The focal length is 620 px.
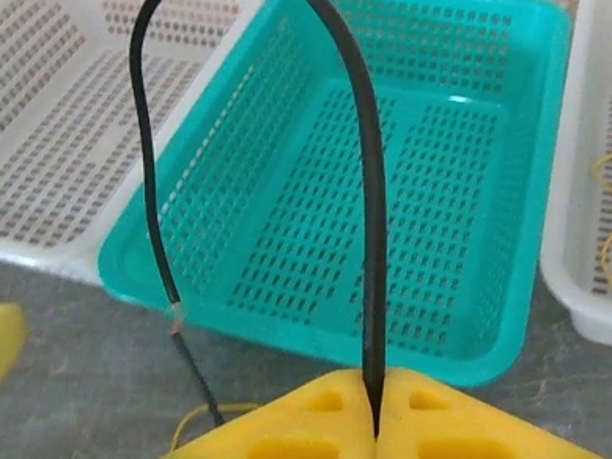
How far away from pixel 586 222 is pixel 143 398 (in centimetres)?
35.7

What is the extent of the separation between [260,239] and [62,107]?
0.276m

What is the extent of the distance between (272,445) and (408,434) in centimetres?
1.6

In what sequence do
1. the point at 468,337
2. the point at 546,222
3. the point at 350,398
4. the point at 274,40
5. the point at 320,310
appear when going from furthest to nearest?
the point at 274,40, the point at 320,310, the point at 468,337, the point at 546,222, the point at 350,398

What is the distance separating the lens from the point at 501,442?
0.232 feet

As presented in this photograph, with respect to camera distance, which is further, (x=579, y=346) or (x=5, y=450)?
(x=5, y=450)

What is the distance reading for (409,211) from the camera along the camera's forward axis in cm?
50.9

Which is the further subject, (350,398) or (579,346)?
(579,346)

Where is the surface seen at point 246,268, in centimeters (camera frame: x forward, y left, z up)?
(50.3, 4.6, -3.0)

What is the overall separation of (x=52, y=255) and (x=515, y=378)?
1.031 feet

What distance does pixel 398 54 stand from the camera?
56.9 centimetres

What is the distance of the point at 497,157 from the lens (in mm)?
527

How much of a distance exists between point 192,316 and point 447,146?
289 millimetres

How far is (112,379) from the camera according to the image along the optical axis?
47.0 cm

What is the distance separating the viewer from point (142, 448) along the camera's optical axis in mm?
438

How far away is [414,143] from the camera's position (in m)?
0.550

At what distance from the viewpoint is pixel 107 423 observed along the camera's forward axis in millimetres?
452

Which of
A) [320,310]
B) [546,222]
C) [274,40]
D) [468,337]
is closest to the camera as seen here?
[546,222]

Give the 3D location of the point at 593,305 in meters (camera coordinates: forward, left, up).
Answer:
(0.329, -0.160, -0.043)

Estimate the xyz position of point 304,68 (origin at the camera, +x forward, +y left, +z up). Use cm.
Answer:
(58.3, 0.1, 15.5)

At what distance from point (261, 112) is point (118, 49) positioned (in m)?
0.248

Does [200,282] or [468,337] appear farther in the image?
[200,282]

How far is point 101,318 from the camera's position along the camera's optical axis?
50.1 centimetres
